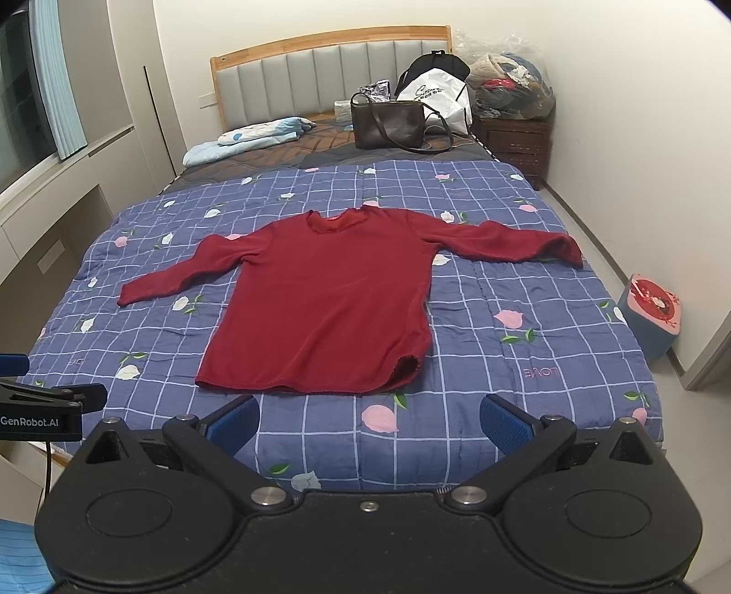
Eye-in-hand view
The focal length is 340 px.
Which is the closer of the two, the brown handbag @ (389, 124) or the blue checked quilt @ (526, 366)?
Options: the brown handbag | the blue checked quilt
the blue checked quilt
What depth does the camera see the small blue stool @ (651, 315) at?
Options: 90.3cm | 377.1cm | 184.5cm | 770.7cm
90.3cm
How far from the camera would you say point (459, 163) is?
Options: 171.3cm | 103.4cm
103.4cm
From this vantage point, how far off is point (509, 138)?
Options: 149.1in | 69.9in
69.9in
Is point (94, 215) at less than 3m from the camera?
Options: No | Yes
Yes
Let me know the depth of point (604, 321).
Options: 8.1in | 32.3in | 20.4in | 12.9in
20.4in
